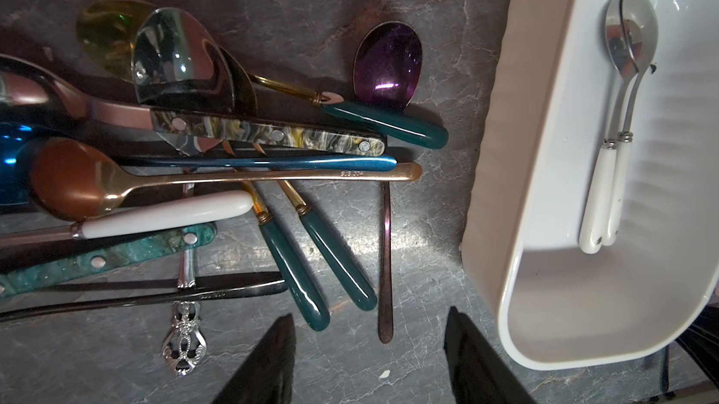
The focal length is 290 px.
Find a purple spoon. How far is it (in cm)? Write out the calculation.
Position in the image: (388, 57)
Edges: (356, 56), (420, 71)
Size in the image = √((420 − 356)² + (71 − 56)²) = 66 px
Actual size ≈ 3.6 cm
Depth = focal length × actual size / size in the image = 290 × 3.6 / 66 = 15.8 cm
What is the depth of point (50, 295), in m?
0.16
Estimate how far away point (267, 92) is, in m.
0.16
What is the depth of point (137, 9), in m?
0.12
